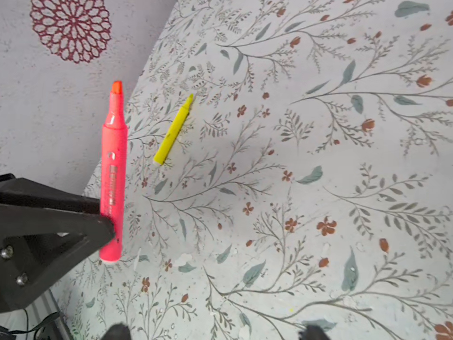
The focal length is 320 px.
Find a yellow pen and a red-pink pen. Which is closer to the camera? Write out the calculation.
Yellow pen: pixel (173, 129), depth: about 50.8 cm
Red-pink pen: pixel (113, 174), depth: about 19.6 cm
Compare the depths: 19.6 < 50.8
Closer: red-pink pen
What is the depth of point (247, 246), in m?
0.33
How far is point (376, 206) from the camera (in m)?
0.25
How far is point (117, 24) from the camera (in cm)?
76.9
